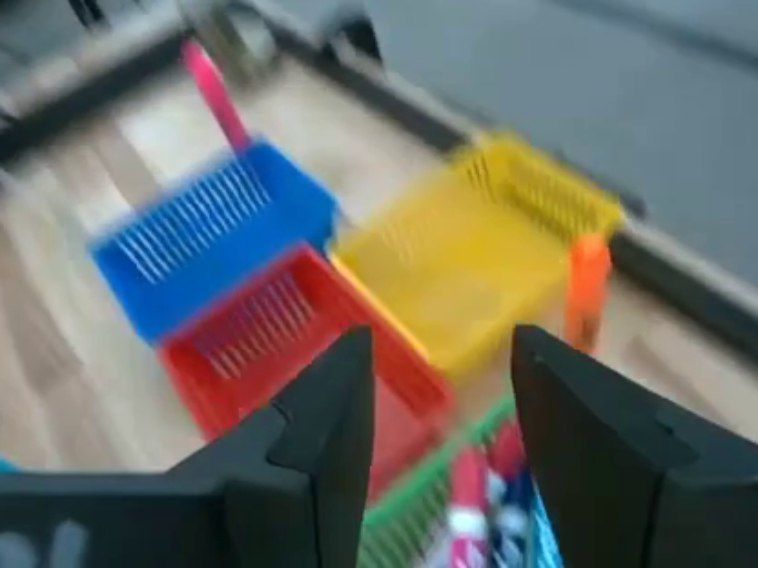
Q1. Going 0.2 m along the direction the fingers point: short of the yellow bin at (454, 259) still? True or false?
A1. true

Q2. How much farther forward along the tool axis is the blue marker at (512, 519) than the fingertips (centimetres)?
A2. ~11.9 cm

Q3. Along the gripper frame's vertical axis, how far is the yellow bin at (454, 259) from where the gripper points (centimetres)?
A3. 10.3 cm down

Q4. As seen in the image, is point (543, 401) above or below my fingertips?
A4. below

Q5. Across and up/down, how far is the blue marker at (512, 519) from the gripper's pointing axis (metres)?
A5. 0.049 m right, 0.165 m down

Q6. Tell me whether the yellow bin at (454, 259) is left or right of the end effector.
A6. right

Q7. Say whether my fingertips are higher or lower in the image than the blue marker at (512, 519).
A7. higher

